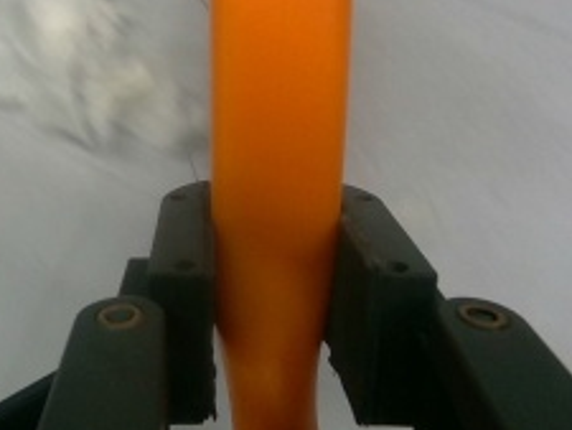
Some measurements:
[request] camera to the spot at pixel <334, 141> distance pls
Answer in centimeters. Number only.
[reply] 8.8
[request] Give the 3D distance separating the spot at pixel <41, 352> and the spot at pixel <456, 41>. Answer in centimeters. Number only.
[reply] 15.9
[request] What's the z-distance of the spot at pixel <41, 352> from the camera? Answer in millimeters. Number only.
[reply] 173
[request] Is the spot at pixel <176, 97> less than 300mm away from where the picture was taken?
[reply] yes
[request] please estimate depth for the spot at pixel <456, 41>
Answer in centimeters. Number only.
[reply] 16.1
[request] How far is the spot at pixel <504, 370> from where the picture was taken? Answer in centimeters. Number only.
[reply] 6.5
